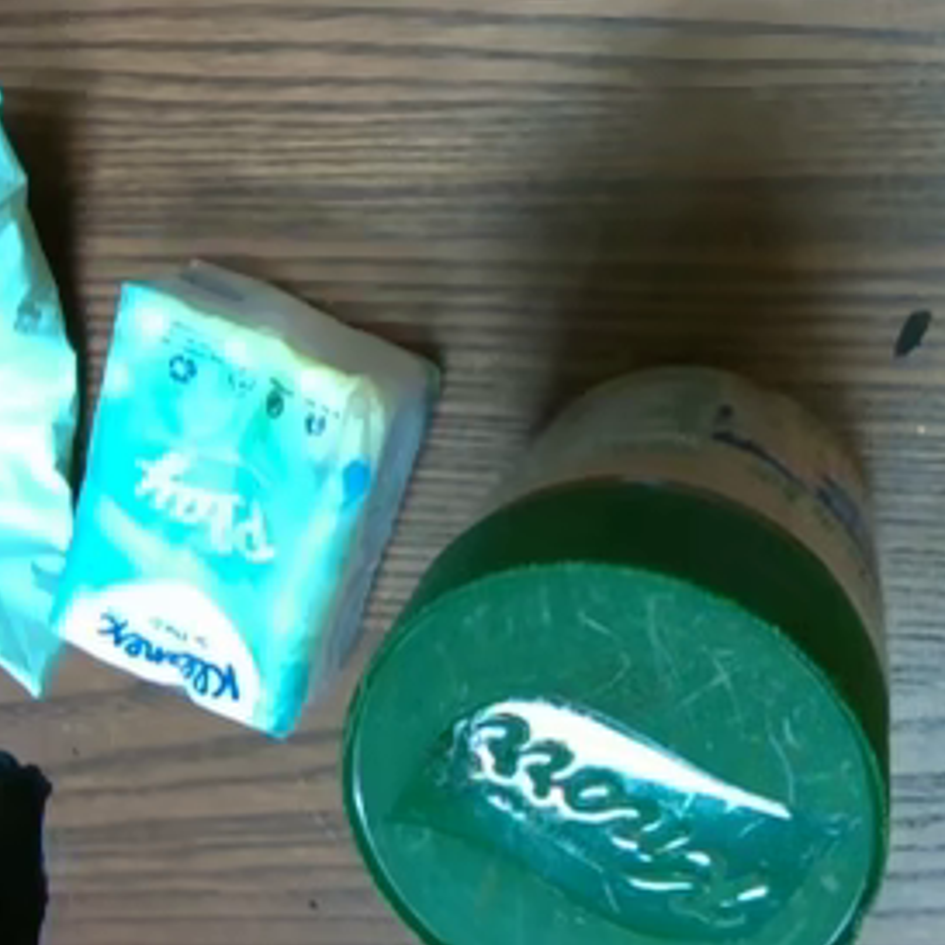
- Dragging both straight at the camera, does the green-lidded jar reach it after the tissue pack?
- No
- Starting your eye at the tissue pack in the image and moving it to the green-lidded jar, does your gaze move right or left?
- Right
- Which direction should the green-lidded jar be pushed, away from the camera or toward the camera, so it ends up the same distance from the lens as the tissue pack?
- Away from the camera
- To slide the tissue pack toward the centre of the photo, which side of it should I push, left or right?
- Left
